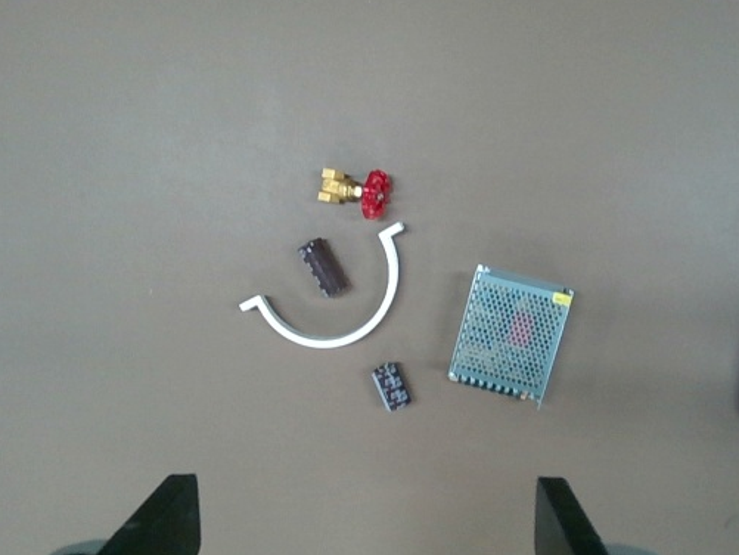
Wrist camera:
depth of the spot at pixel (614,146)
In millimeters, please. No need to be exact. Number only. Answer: 589
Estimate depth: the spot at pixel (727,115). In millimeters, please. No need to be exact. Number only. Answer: 571
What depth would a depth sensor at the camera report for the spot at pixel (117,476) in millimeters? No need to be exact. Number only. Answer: 696
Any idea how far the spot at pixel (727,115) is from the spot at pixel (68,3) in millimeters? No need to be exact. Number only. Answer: 717
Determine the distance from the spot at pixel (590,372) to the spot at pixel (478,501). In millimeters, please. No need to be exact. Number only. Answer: 195
